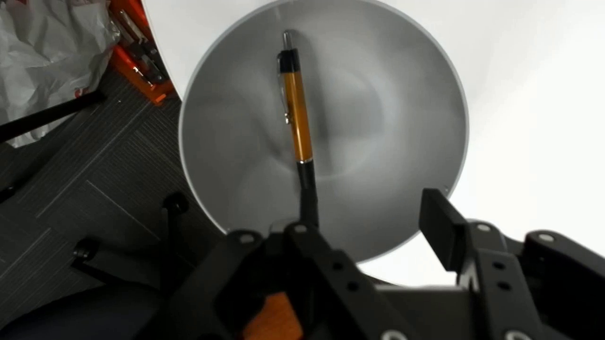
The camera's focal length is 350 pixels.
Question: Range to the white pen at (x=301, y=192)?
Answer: I'd need a view that shows the white pen, and this one doesn't.

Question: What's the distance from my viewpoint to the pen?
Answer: 23.5 cm

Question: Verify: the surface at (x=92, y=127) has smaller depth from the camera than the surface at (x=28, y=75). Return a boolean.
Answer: False

